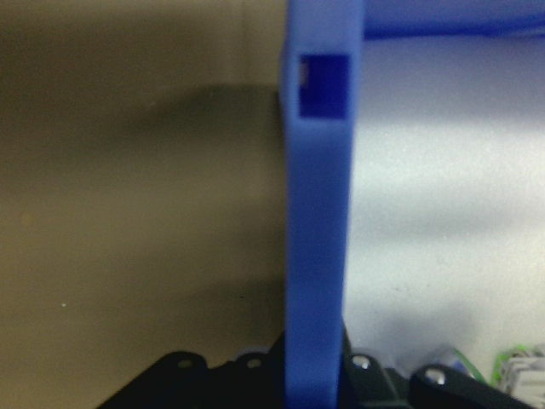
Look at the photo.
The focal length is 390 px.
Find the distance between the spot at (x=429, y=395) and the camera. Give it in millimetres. approximately 97 mm
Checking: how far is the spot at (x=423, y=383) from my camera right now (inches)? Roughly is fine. approximately 4 in
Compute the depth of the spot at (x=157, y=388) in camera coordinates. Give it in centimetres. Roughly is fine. approximately 10 cm
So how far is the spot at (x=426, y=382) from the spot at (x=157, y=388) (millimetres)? approximately 69 mm
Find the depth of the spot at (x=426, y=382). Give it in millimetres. approximately 101 mm
